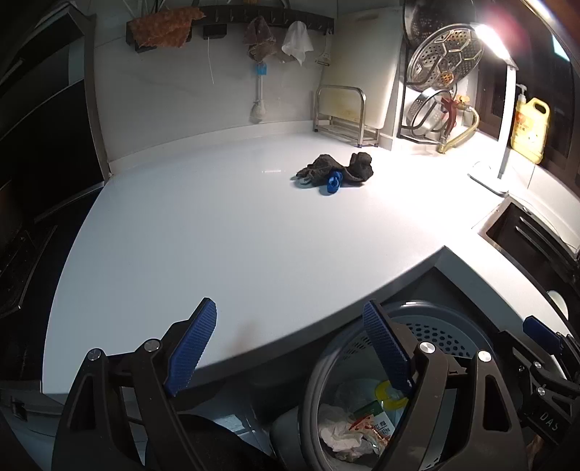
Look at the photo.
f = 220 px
What's the distance from my viewpoint to the point at x=186, y=133? (in meters)

0.521 m.

Which is at a greater distance from the camera, the point at x=191, y=259 or the point at x=262, y=86?

The point at x=262, y=86 is more distant.

i need the depth for the point at x=459, y=187
(in meters)

Roughly 0.392 m.

What's the camera's distance to the point at x=108, y=216? (in meters)

Depth: 0.283 m.

Give me the depth of the point at x=440, y=183. (in meters)

I'd estimate 0.394 m.

Looking at this photo, what's the depth of the point at x=412, y=138? (in meters)

Around 0.503 m.

How far off is the point at x=440, y=183 from the point at x=108, y=216? (in meters)

My estimate is 0.654 m.

